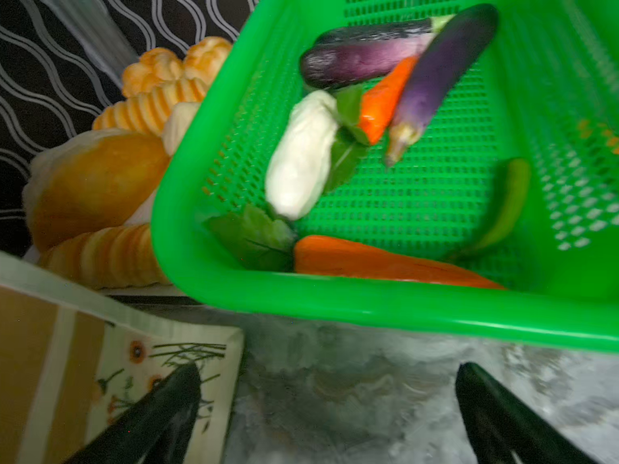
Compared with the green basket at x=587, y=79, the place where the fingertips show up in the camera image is lower.
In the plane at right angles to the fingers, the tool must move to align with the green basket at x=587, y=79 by 6.3 in right and 3.5 in up.
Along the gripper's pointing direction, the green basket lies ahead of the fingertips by 4.8 in.
